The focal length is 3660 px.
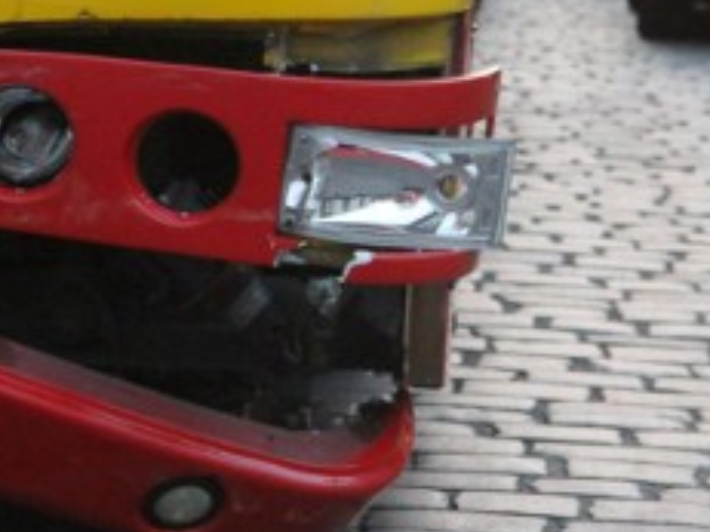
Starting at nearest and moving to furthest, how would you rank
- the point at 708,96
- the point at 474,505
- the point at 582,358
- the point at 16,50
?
the point at 16,50, the point at 474,505, the point at 582,358, the point at 708,96

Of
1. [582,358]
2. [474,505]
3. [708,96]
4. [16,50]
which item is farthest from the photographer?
[708,96]

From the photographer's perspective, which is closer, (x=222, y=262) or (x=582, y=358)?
(x=222, y=262)

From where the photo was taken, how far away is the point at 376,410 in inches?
217

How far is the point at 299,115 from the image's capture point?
492 cm

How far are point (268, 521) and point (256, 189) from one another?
21.0 inches

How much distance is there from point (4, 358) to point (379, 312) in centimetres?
73

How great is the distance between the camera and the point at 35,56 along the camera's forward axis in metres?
4.89

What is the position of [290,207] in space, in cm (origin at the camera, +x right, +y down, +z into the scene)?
(-9, -8, 493)

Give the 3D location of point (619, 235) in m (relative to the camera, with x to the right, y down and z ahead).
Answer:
(0.68, -0.08, 9.49)

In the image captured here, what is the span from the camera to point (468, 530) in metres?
5.70

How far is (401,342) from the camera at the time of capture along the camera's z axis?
5496mm

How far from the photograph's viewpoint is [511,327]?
7867 millimetres

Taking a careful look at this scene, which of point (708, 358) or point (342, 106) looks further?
point (708, 358)

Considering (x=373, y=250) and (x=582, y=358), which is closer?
(x=373, y=250)

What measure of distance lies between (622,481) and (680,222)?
3682 mm

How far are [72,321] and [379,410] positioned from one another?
1.70 ft

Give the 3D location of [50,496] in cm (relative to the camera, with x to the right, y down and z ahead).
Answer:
(-42, 32, 506)

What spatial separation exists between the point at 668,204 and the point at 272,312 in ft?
16.4

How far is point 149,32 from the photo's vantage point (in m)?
5.01

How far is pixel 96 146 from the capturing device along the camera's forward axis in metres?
4.90

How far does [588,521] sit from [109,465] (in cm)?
106

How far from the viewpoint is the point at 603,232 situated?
31.3 ft
